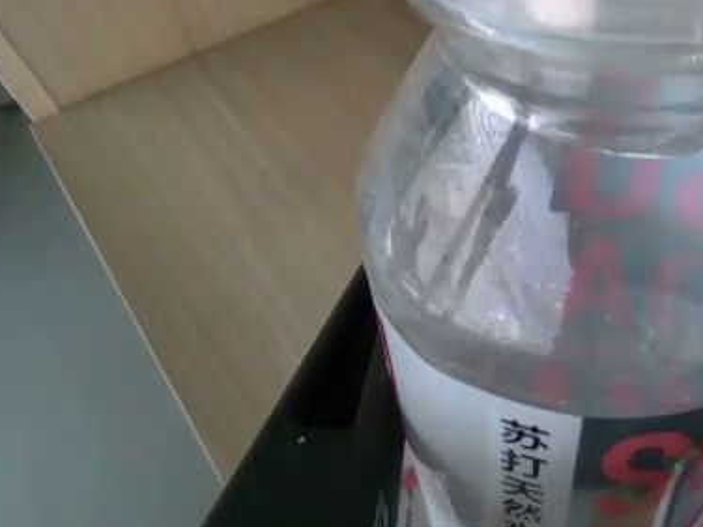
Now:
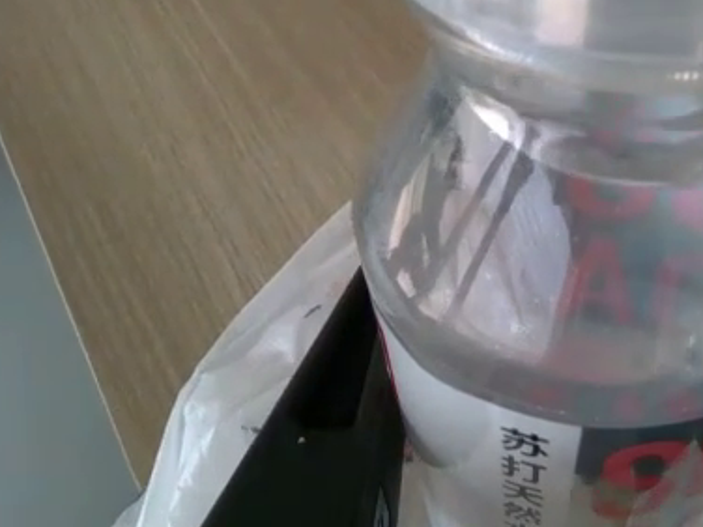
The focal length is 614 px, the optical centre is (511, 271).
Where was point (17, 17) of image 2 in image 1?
[92, 145]
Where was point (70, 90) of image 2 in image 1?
[143, 204]
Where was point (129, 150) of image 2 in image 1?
[198, 250]
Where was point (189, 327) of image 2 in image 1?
[263, 387]
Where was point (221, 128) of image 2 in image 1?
[268, 227]
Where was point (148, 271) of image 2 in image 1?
[226, 346]
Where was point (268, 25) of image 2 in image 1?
[295, 139]
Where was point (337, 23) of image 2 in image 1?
[350, 134]
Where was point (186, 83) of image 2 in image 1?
[235, 192]
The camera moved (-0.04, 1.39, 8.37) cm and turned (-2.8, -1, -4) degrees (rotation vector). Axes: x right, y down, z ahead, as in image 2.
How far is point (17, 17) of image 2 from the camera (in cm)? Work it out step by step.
Same point in image 1: (92, 145)
Lens distortion: small
Without the rotation = (92, 145) rotated by (2.8, 1, 4) degrees = (113, 86)
Parallax in x = 113 − 17 = 96 px
Pixels from centre = 113 − 511 = -398 px
Depth = (focal length × move right − pixels from centre × move ahead) / parallax = (614 × (-0.04) − (-398) × 8.37) / 96 = (-24.56 − (-3331.26)) / 96 = 3306.7 / 96 = 34.4 cm
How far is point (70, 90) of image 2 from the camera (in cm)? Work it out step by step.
Same point in image 1: (143, 204)
Lens distortion: small
Without the rotation = (143, 204) rotated by (2.8, 1, 4) degrees = (161, 149)
Parallax in x = 161 − 70 = 91 px
Pixels from centre = 161 − 511 = -350 px
Depth = (focal length × move right − pixels from centre × move ahead) / parallax = (614 × (-0.04) − (-350) × 8.37) / 91 = (-24.56 − (-2929.5)) / 91 = 2904.94 / 91 = 31.9 cm
